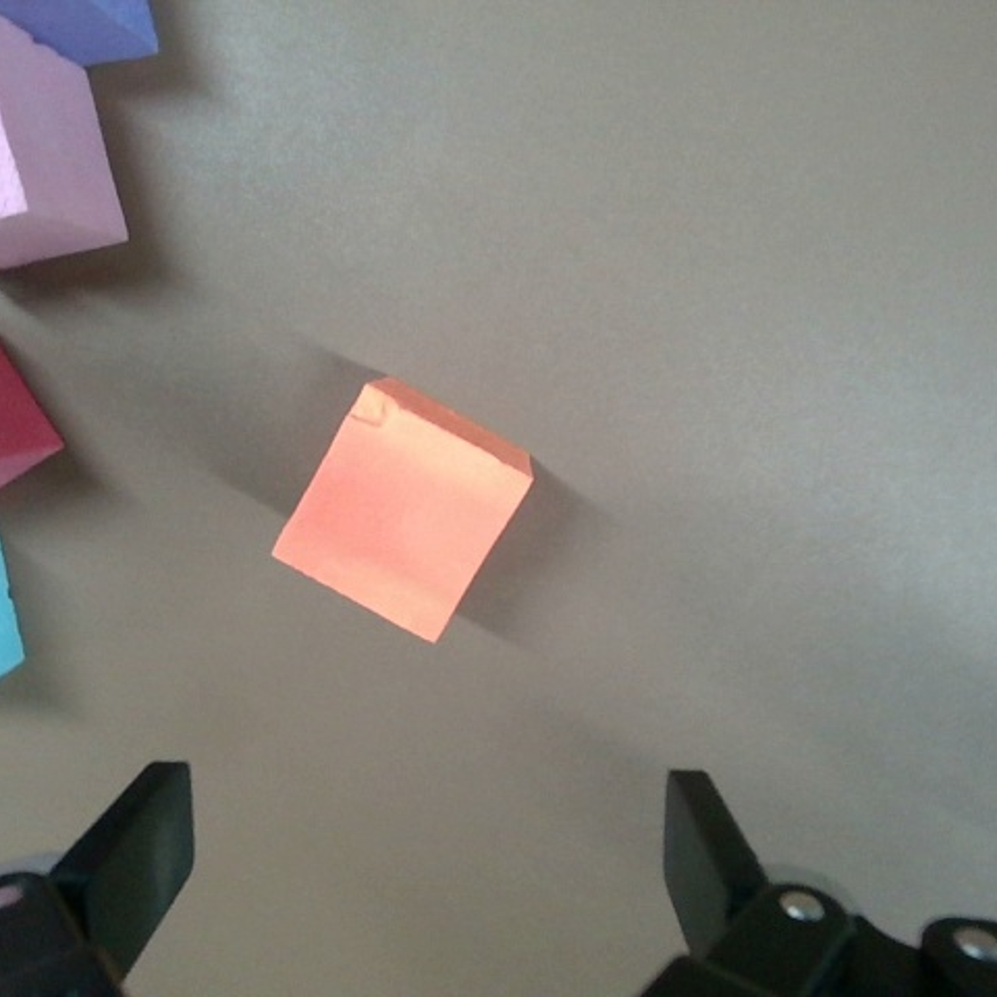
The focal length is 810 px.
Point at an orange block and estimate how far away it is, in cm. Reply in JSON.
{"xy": [416, 489], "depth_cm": 24.6}
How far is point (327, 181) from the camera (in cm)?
28.4
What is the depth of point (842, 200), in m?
0.28
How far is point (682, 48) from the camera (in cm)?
26.9
